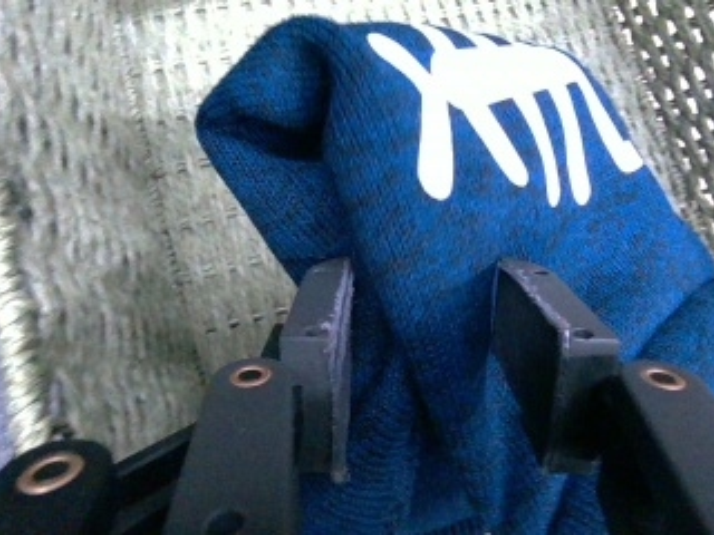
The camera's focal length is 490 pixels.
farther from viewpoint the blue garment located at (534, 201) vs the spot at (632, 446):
the blue garment located at (534, 201)
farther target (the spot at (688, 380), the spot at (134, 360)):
the spot at (134, 360)
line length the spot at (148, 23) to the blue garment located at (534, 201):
212 mm
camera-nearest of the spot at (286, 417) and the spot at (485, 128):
the spot at (286, 417)
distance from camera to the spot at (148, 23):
239 mm
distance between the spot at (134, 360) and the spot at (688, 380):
142 mm
